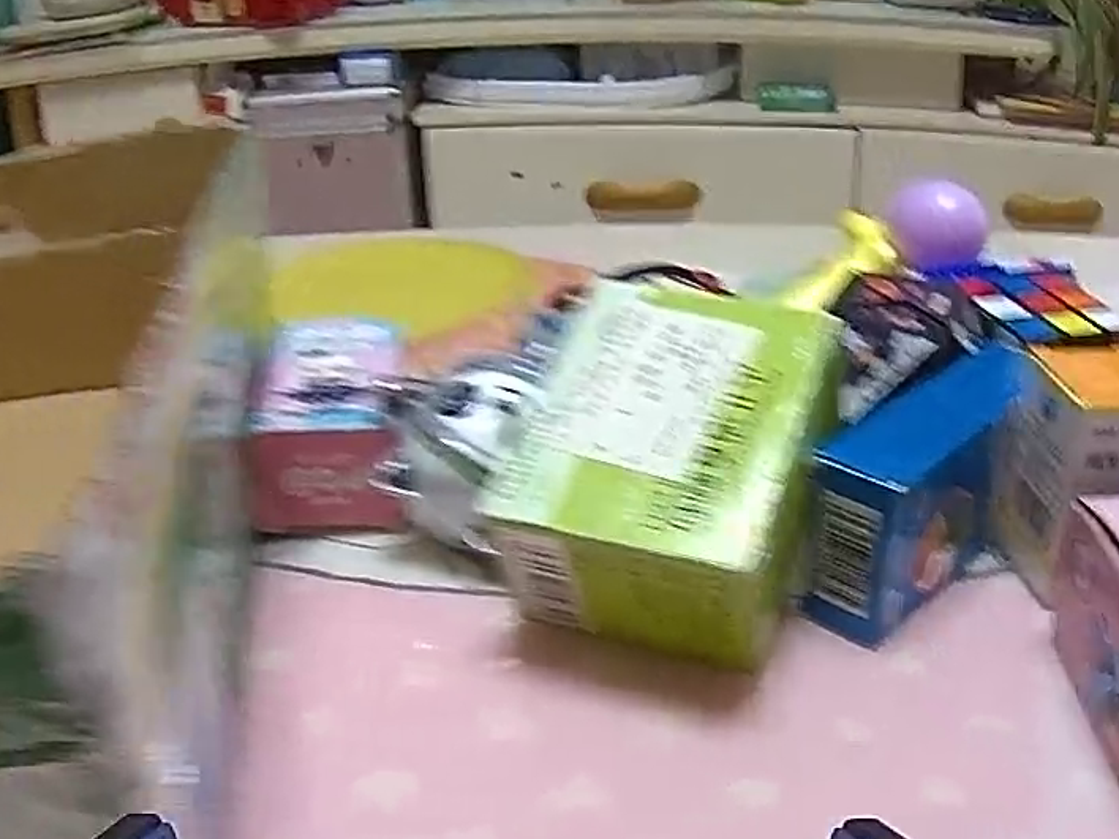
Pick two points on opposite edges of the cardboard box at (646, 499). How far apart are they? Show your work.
True size ≈ 8.0 cm
Endpoints: (614, 636), (695, 293)
Size in pixels = sqrt((695 - 614)^2 + (636 - 293)^2) = 352 px
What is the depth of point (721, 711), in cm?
25.6
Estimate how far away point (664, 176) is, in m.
1.26
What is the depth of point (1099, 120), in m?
1.18
